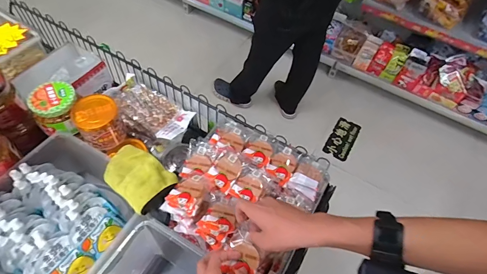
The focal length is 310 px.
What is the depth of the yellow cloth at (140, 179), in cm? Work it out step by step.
Edges: (116, 153), (157, 195)
Real size ≈ 12.4 cm
Size in pixels = √((157 − 116)² + (195 − 153)²) = 59 px
Depth = focal length × real size / size in pixels = 310 × 12.4 / 59 = 65.2 cm
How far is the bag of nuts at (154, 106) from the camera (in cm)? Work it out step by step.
Edges: (109, 88), (183, 134)
Real size ≈ 23.9 cm
Size in pixels = √((183 − 109)² + (134 − 88)²) = 87 px
Depth = focal length × real size / size in pixels = 310 × 23.9 / 87 = 85.2 cm
